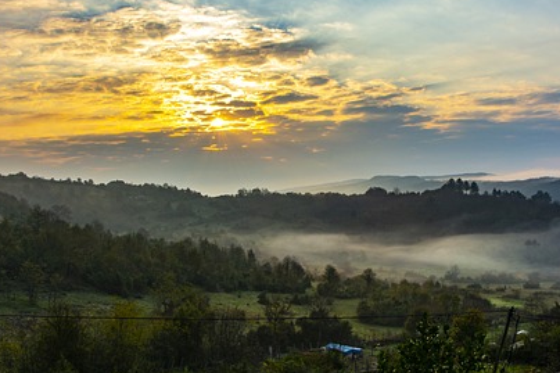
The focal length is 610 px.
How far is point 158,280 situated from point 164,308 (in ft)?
61.3

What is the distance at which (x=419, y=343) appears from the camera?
10.2 meters

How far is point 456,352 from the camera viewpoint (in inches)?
407

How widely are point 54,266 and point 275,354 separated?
3030 centimetres

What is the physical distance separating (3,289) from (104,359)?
29989 mm

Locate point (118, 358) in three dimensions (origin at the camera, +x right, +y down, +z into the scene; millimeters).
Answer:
(-9142, 9832, 35737)

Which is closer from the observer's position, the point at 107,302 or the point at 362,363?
the point at 362,363

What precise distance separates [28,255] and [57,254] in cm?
366

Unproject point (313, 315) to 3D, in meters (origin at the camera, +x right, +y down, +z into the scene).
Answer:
(3.80, 14.19, 66.69)

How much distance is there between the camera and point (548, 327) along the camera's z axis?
46256 mm

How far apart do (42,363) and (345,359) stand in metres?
21.9

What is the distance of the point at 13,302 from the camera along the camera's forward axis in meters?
56.2

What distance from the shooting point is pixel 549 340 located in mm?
43691

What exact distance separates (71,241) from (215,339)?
37233 millimetres

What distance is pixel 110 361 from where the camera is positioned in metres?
35.3

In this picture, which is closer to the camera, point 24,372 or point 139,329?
point 24,372

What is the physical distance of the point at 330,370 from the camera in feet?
128

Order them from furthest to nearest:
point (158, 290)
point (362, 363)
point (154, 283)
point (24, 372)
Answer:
point (154, 283) > point (158, 290) > point (362, 363) > point (24, 372)

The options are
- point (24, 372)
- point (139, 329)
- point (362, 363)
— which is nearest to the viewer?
point (24, 372)

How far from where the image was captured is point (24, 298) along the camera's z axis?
2347 inches

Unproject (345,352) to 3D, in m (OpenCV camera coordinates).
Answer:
(5.73, 14.39, 52.16)

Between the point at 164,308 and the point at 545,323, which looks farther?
the point at 164,308

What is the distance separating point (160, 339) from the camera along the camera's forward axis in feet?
138
